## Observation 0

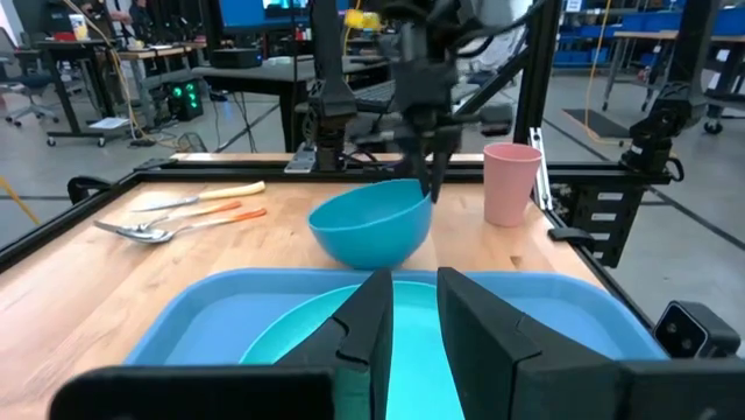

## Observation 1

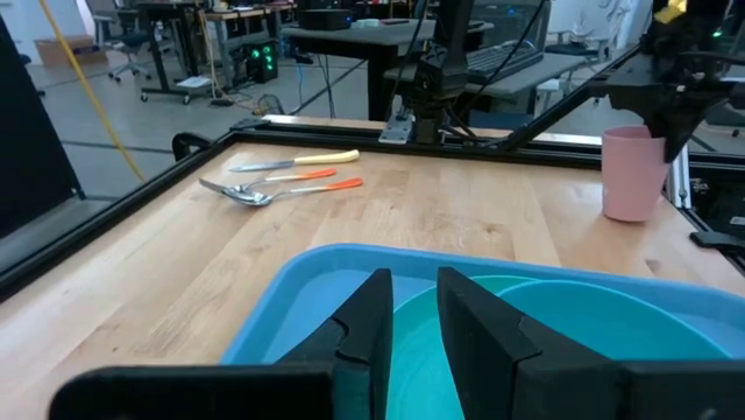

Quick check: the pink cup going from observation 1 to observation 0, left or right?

Left

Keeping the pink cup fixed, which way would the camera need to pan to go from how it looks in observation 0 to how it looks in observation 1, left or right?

Left

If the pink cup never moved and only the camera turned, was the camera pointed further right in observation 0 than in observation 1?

Yes

